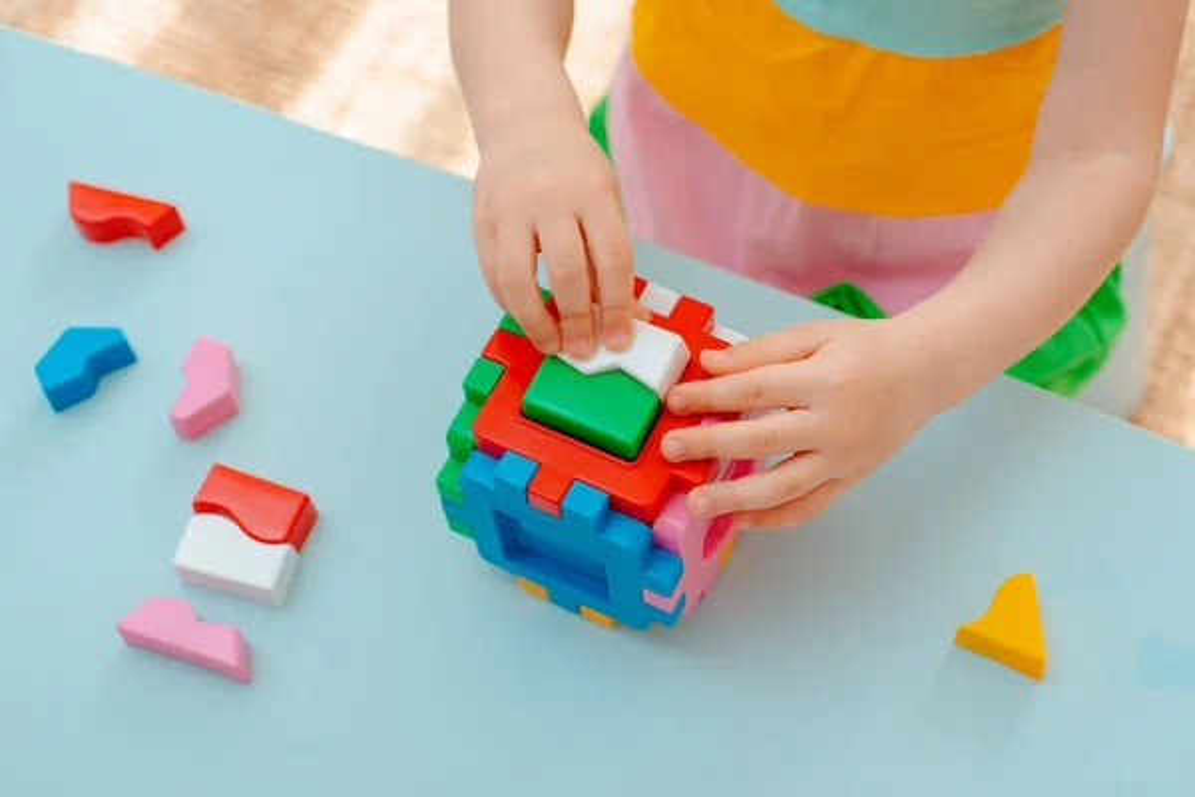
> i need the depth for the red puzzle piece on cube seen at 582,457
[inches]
31.3
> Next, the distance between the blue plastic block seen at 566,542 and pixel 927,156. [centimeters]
36.1
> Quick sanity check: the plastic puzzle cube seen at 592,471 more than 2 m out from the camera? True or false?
false
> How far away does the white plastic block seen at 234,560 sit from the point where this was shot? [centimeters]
85.9
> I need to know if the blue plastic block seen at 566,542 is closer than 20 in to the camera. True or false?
false
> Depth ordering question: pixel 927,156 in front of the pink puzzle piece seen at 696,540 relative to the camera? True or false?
false
